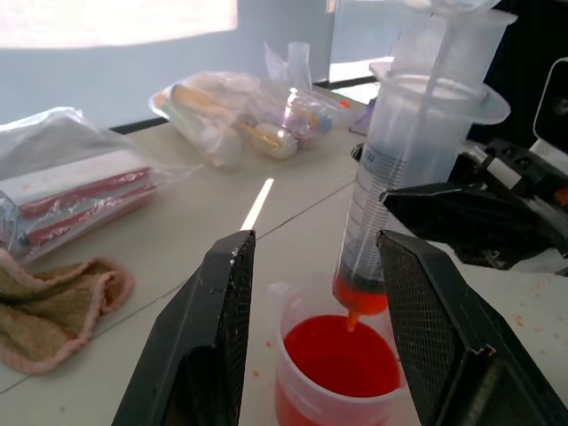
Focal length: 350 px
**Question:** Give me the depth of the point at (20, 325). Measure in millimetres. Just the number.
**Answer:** 317

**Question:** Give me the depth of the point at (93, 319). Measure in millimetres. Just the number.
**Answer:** 337

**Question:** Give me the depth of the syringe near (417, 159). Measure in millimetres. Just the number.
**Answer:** 157

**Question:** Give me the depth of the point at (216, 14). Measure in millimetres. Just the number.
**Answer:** 849

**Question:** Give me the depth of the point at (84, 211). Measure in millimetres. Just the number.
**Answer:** 416

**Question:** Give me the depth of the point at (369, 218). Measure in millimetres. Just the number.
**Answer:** 178

